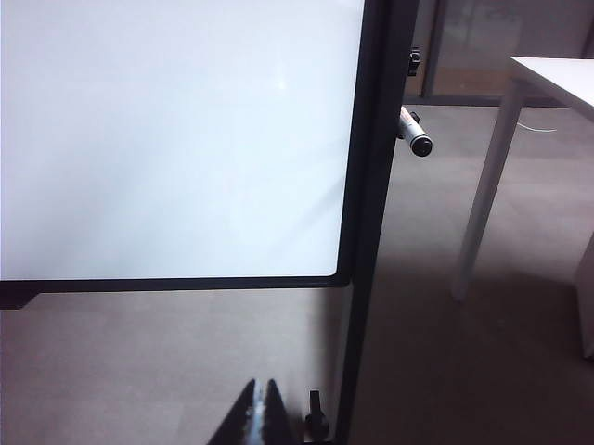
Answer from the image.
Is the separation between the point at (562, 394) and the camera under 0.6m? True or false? False
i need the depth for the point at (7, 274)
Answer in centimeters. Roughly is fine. 43cm
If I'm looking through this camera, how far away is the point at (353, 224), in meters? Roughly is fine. 0.42m
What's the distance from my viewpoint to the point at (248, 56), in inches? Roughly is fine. 13in
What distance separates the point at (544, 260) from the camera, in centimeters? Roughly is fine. 161cm
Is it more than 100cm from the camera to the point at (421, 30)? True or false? True
